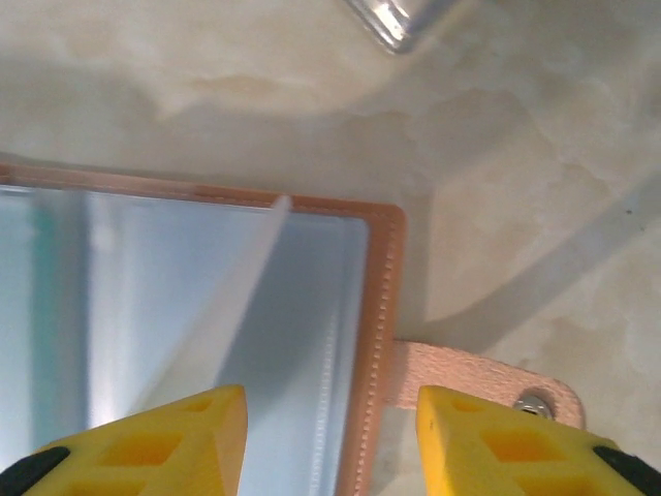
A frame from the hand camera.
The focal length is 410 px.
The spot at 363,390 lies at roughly 4.9 in from the camera.
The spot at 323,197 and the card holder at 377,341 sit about 1.8 in from each other.
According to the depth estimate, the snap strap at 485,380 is 5.1 in from the camera.
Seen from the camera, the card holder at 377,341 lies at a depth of 4.8 in.
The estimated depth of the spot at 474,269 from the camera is 4.9 in.
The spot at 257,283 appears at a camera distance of 4.2 in.
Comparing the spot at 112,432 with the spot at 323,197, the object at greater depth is the spot at 323,197.
